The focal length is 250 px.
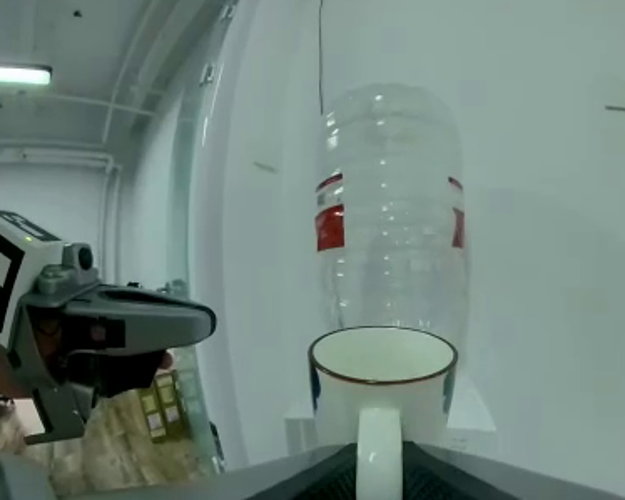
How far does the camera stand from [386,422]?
0.081 m

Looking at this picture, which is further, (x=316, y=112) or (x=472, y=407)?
(x=316, y=112)

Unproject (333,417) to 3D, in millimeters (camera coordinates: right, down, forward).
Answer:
(6, 73, 95)

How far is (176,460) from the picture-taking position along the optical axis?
1165 millimetres

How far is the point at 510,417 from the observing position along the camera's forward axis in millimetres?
349

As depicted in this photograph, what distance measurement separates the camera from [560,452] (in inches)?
9.70

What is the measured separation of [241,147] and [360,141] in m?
0.619

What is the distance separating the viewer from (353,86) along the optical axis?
2.509 feet

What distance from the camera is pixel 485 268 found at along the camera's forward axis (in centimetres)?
45.1

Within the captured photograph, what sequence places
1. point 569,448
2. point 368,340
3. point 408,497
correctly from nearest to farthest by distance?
point 408,497, point 368,340, point 569,448

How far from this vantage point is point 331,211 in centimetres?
35.9

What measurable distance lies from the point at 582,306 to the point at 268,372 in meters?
0.910

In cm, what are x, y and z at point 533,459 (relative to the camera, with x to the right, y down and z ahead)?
(46.9, 43.8, 28.3)

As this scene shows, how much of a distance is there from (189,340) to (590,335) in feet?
2.038

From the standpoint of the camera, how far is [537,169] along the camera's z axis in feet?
1.307

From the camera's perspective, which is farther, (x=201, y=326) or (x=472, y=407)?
(x=472, y=407)

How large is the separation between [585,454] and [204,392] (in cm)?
102.1
